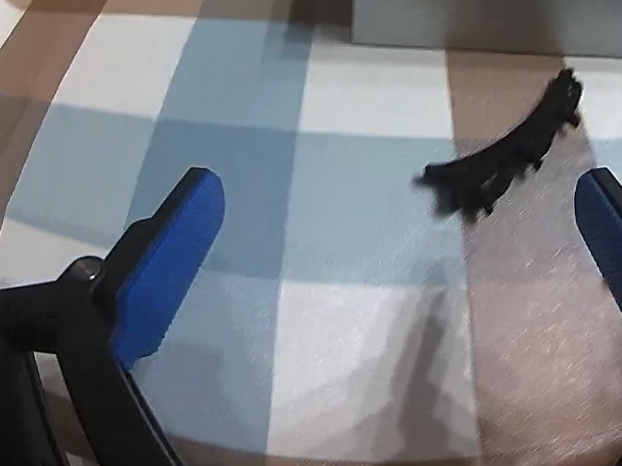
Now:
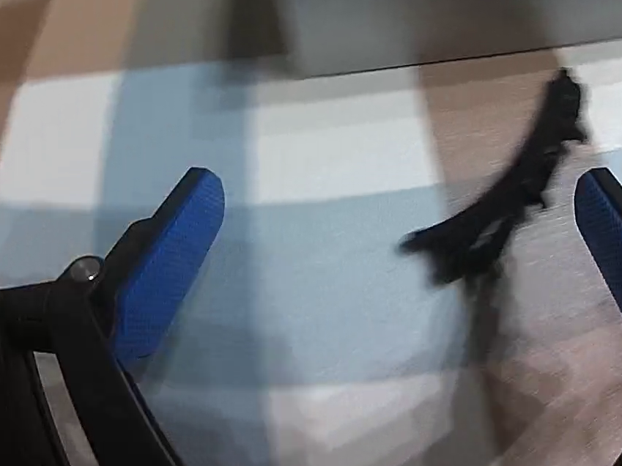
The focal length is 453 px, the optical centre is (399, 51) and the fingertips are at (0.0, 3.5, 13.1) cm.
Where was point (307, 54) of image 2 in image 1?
[361, 24]
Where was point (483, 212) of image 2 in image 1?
[487, 164]
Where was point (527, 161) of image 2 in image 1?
[527, 131]
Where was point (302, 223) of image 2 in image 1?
[338, 150]
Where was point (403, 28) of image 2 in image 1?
[442, 17]
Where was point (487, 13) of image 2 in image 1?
[511, 15]
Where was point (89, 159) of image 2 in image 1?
[157, 82]
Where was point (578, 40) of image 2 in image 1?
[583, 52]
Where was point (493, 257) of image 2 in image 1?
[491, 200]
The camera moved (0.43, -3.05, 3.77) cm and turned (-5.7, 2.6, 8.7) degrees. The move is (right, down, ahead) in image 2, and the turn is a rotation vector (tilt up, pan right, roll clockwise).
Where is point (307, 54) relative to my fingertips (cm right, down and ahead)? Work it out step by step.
In image 1: (361, 24)
Lens distortion: small
Without the rotation = (361, 24) rotated by (5.7, -2.6, -8.7) degrees = (333, -14)
Shift in y = -14 - 54 = -68 px
Pixels from centre = -14 - 51 = -65 px
Depth = (focal length * move down - pixels from centre * move ahead) / shift = (453 * (-3.05) - (-65) * 3.77) / (-68) = (-1381.65 - (-245.05)) / (-68) = -1136.6 / (-68) = 16.7 cm
Right of the camera = (x - centre x) * depth / focal length = (307 - 399) * 16.7 / 453 = -3.4 cm
Down from the camera = (y - centre y) * depth / focal length = (54 - 51) * 16.7 / 453 = 0.1 cm
From the fingertips = (right, down, depth) - fingertips = (-3.4, 0.1, 16.7) - (0.0, 3.5, 13.1) = (-3.4, -3.4, 3.6) cm
Between the fingers? no
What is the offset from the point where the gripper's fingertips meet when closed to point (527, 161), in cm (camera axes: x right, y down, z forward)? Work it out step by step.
In image 1: (527, 131)
Lens distortion: small
Without the rotation = (527, 131) rotated by (5.7, -2.6, -8.7) degrees = (511, 66)
Shift in y = 66 - 161 = -95 px
Pixels from centre = 66 - 51 = 15 px
Depth = (focal length * move down - pixels from centre * move ahead) / shift = (453 * (-3.05) - 15 * 3.77) / (-95) = (-1381.65 - 56.55) / (-95) = -1438.2 / (-95) = 15.1 cm
Right of the camera: about 4.5 cm
Down from the camera: about 3.9 cm
From the fingertips = (right, down, depth) - fingertips = (4.5, 3.9, 15.1) - (0.0, 3.5, 13.1) = (4.5, 0.4, 2.0) cm
Between the fingers? no
